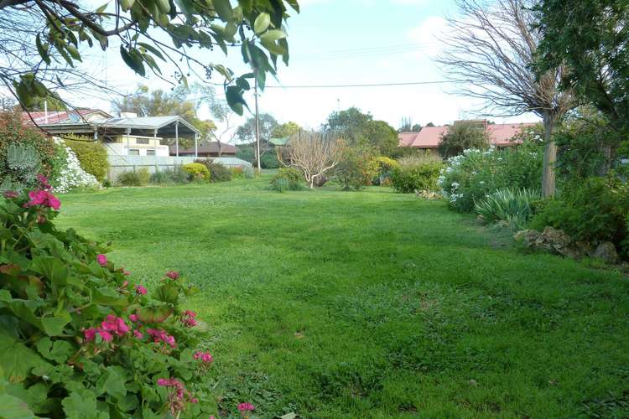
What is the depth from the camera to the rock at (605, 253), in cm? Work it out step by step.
Edges: (592, 254), (618, 254)
Physical size parallel to the image plane: about 33.4 cm
Size in pixels = 618 - 592 = 26 px
Focal length: about 480 px
Distance = focal length * physical size / size in pixels = 480 * 33.4 / 26 = 616.6 cm
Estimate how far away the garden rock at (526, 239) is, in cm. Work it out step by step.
Edges: (513, 236), (538, 236)
Physical size parallel to the image plane: about 38.1 cm
Size in pixels = 538 - 513 = 25 px
Distance = focal length * physical size / size in pixels = 480 * 38.1 / 25 = 731.5 cm
